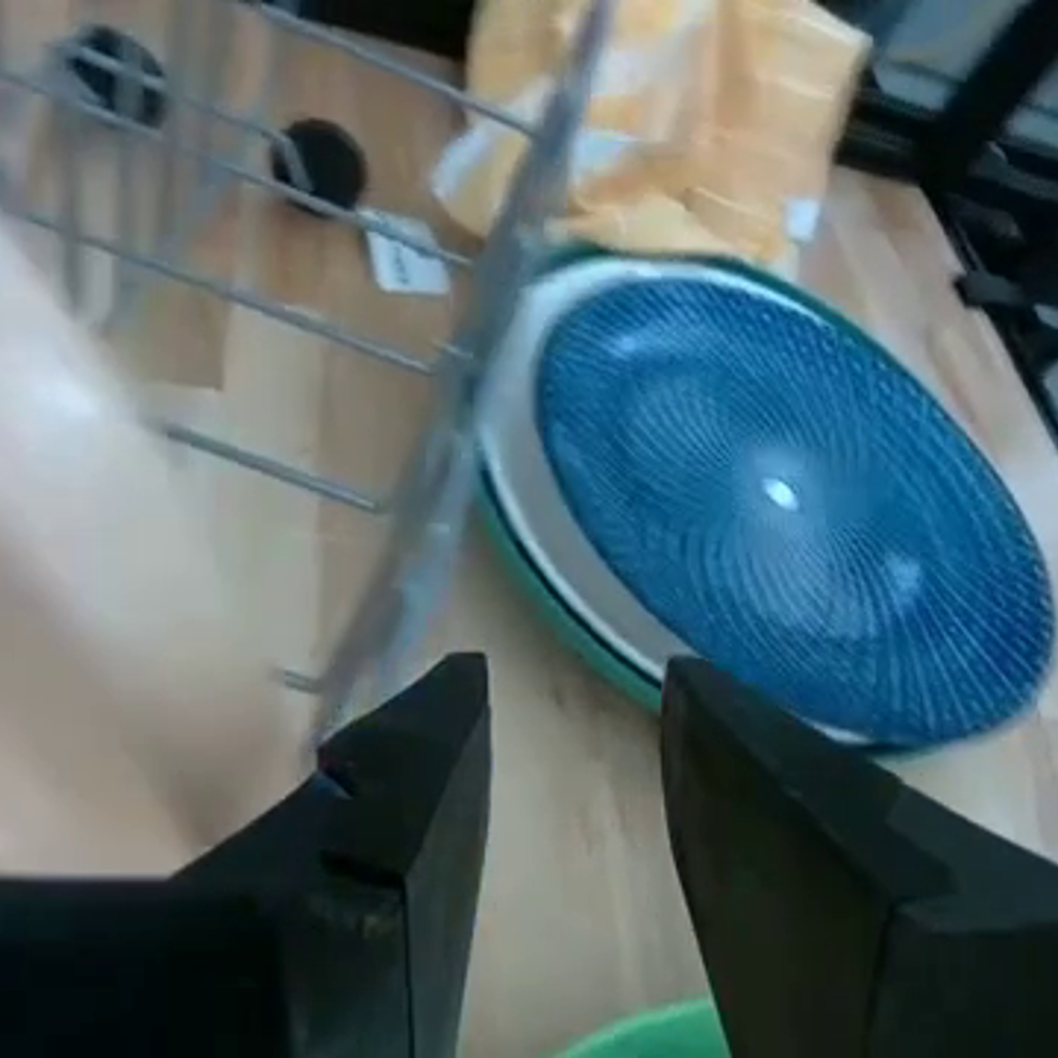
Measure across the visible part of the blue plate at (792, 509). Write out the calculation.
Physical size ≈ 21.9 cm
Opposite edges: (583, 298), (1004, 719)
Apparent size = √((1004 - 583)² + (719 - 298)²) = 595 px
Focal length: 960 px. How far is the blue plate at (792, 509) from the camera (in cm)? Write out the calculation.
Distance = focal length × physical size / apparent size = 960 × 21.9 / 595 = 35.3 cm
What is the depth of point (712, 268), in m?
0.438
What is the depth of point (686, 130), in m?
0.464
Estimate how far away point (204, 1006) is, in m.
0.036
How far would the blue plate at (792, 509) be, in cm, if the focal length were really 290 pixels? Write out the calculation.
Distance = focal length × physical size / apparent size = 290 × 21.9 / 595 = 10.7 cm
